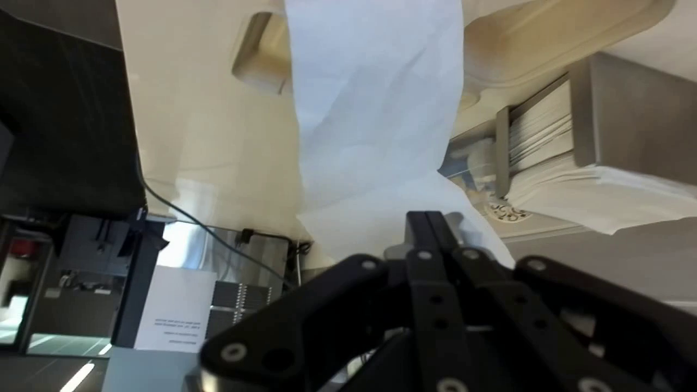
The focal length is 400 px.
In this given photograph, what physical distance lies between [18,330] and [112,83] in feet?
16.263

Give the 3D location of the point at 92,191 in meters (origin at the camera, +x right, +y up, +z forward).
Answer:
(-3.263, 0.077, 5.044)

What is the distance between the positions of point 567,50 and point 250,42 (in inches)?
11.38

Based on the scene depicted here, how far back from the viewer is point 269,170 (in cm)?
84.3

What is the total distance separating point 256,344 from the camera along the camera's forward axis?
8.8 centimetres

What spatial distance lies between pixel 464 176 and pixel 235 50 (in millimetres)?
328

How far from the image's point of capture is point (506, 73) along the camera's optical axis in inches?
14.05

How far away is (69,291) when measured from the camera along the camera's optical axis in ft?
18.793

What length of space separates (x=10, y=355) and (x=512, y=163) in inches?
283.39

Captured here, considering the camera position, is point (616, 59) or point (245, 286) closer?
point (616, 59)

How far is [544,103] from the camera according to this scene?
1.392 feet

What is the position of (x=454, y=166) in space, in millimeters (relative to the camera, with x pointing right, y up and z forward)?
(145, 44, 559)

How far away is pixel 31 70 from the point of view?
2512mm

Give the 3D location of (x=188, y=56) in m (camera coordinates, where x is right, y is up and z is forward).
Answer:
(-0.188, 0.163, 0.462)

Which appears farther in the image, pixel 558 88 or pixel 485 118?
pixel 485 118

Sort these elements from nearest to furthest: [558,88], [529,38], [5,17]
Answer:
1. [529,38]
2. [558,88]
3. [5,17]

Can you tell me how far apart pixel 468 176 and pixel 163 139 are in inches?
21.61

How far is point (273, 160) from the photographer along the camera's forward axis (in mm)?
777

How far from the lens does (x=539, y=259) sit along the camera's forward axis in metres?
0.122

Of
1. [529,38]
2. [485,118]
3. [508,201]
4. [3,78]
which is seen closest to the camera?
[529,38]

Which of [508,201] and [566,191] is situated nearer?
[566,191]

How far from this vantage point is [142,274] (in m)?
1.475
